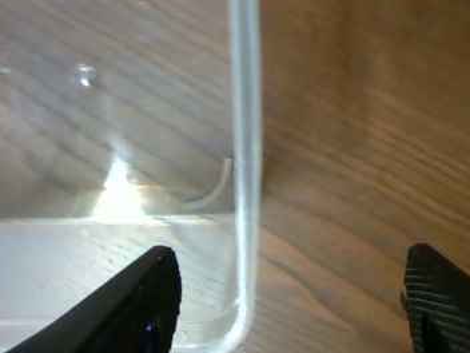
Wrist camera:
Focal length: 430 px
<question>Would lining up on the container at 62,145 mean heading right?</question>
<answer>no</answer>
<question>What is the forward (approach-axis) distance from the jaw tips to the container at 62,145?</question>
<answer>approximately 5.4 in</answer>
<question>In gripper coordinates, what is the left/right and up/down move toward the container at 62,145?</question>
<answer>left by 4.8 in, then down by 1.5 in</answer>
